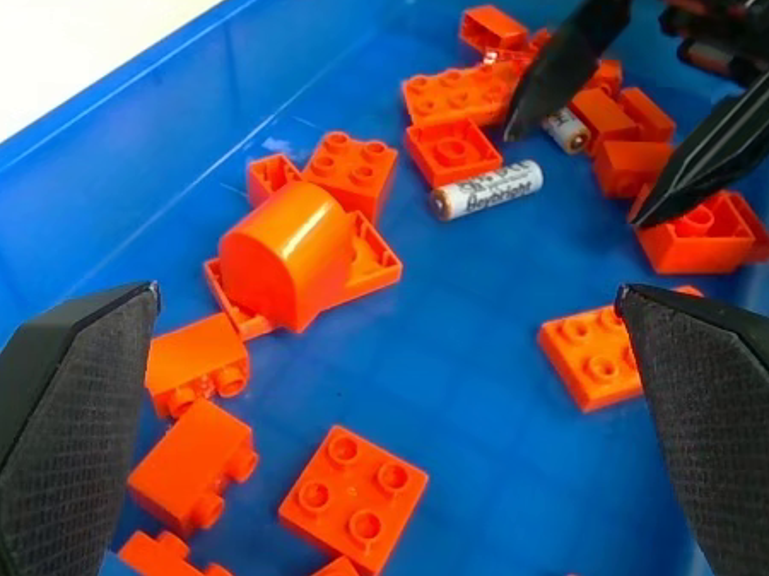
Q: Is the orange brick at (352, 499) less than 1.3 cm in width?
A: No.
Q: left or right: which way does the battery go to reach the orange brick at (352, 499)?
A: Left.
Q: Would getting the battery to the orange brick at (352, 499) involve moving it closer to the camera or farther from the camera?
A: Closer.
Q: Direction in the image for moving the blue bin at (120, 190) to the orange brick at (352, 499)? Answer up or down.
A: Down.
